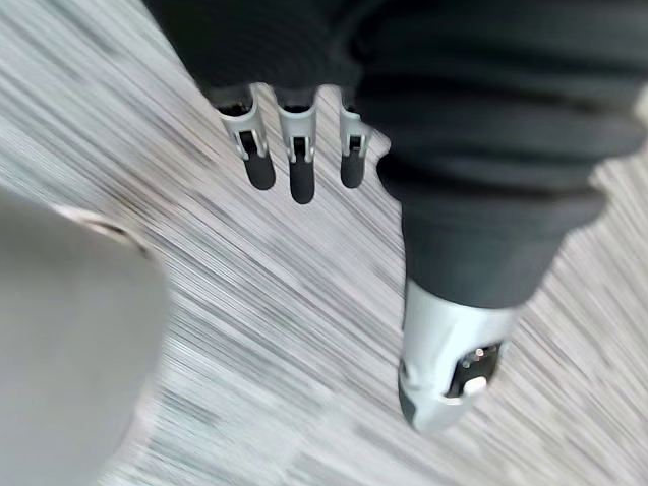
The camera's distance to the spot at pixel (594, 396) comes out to 38.7 inches.
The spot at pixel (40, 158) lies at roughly 17.4 inches from the camera.
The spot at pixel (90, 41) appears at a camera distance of 18.6 inches.
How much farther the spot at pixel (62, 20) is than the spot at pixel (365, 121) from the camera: 15.5 inches.
